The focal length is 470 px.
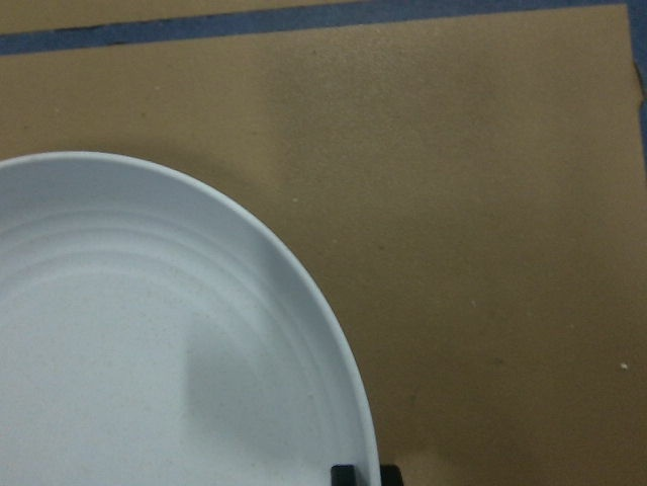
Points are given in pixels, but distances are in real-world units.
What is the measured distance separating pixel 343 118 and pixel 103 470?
166mm

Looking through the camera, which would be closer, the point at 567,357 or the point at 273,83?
the point at 567,357

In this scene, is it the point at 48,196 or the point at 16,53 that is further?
the point at 16,53

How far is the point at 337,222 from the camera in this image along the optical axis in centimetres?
18.4

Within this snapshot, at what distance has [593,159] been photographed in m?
0.176

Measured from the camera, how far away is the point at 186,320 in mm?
183

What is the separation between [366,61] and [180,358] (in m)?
0.140

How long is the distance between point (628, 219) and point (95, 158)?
0.638ft

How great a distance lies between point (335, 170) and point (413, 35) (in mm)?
63

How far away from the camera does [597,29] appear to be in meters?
0.181

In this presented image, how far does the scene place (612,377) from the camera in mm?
167

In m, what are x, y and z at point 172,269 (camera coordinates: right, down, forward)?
(-0.059, 0.011, 0.182)

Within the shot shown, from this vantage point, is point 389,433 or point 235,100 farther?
point 235,100

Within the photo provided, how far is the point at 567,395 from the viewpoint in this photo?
16.8 centimetres

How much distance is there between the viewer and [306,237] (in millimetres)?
184

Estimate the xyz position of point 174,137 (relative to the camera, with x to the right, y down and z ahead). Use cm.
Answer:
(-6.3, -4.3, 19.5)

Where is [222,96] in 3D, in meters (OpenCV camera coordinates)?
(-0.042, -0.060, 0.194)

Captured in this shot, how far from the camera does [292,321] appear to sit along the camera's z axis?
16.7 cm

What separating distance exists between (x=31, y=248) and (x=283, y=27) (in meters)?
0.136

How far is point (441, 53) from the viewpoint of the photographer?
18.7 centimetres

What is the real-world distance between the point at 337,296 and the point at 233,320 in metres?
0.041
